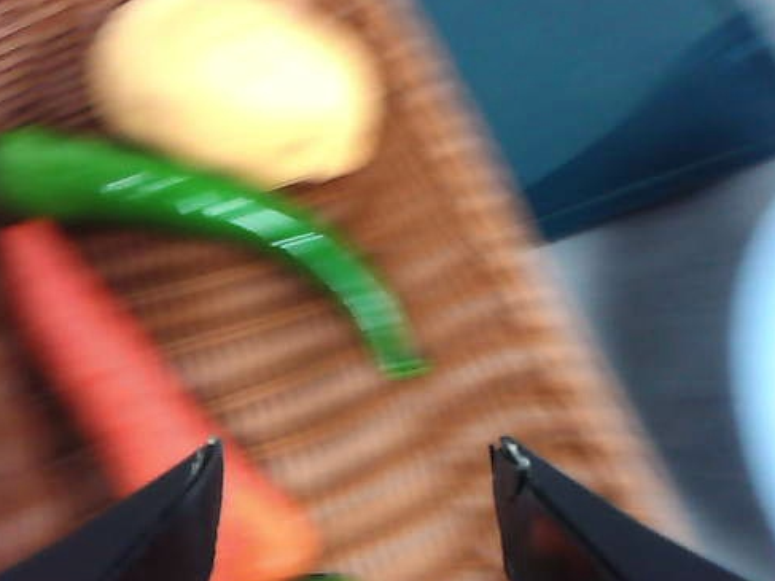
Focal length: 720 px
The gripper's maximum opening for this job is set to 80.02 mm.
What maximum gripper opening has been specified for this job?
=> The specified maximum gripper opening is 80.02 mm.
Aligning with the slim green vegetable at (204, 214). Lateral correction? Vertical correction?
=> Roughly 5.4 centimeters to the left and 1.8 centimeters up.
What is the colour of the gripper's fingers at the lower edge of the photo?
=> Black or dark grey
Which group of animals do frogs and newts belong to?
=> Amphibians
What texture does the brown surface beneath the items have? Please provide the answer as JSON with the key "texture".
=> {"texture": "ridged, woven-looking"}
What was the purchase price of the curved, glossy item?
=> The photo does not show what that item cost, so I cannot tell.
Find: distance between gripper tips and the rounded yellow potato at (237, 78).
=> 14.9 centimeters.
distance left right from fingers to the carrot at (118, 381)?
=> Should be 7.4 centimeters to the left.
